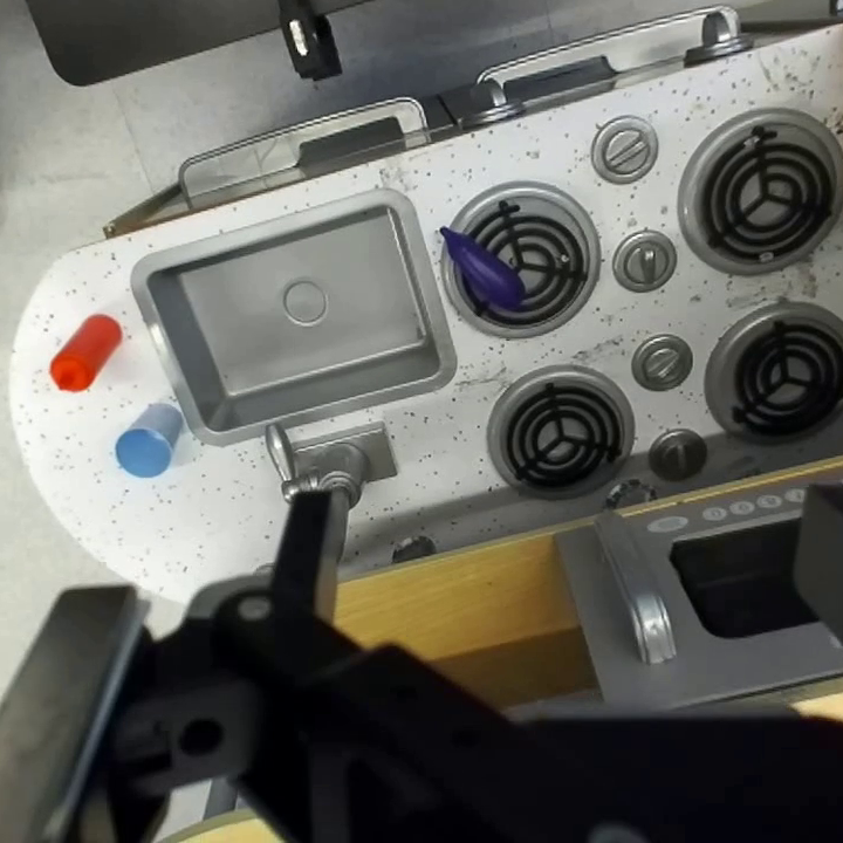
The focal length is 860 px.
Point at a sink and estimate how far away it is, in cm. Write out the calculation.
Location: (378, 328)
Opposite edges: (162, 359), (435, 281)
Size in pixels = √((435 − 162)² + (359 − 281)²) = 284 px
True size ≈ 24.9 cm
Distance = focal length × true size / size in pixels = 860 × 24.9 / 284 = 75.4 cm
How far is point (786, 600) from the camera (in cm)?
49.9
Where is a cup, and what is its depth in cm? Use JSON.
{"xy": [146, 441], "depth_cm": 70.6}
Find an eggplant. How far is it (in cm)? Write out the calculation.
Location: (485, 273)
Opposite edges: (445, 246), (523, 301)
Size in pixels = √((523 − 445)² + (301 − 246)²) = 95 px
True size ≈ 8.0 cm
Distance = focal length × true size / size in pixels = 860 × 8.0 / 95 = 72.4 cm
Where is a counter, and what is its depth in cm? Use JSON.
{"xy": [166, 516], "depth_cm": 80.8}
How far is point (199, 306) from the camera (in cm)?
79.2
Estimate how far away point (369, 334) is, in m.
0.806
